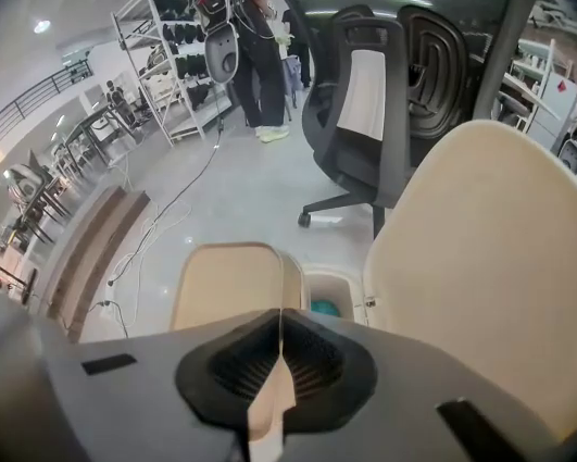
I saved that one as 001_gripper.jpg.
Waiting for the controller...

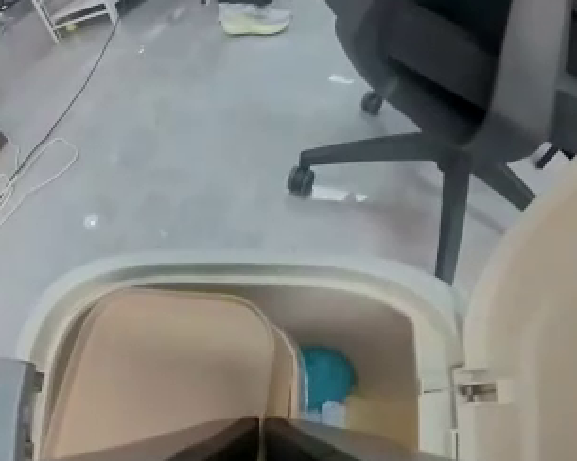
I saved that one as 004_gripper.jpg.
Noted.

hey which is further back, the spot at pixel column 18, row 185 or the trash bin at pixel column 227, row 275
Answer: spot at pixel column 18, row 185
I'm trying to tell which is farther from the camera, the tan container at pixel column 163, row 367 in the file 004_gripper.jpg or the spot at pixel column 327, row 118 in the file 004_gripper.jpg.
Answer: spot at pixel column 327, row 118 in the file 004_gripper.jpg
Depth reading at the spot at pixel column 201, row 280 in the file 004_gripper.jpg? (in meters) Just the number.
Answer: 0.152
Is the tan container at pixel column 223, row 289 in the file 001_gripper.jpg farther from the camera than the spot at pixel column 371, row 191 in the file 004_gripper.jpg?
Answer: No
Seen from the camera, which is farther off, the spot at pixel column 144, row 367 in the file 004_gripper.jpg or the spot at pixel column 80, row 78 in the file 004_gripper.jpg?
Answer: spot at pixel column 80, row 78 in the file 004_gripper.jpg
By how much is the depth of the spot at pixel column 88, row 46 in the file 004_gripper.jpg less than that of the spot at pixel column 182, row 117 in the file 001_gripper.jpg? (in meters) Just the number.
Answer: 0.547
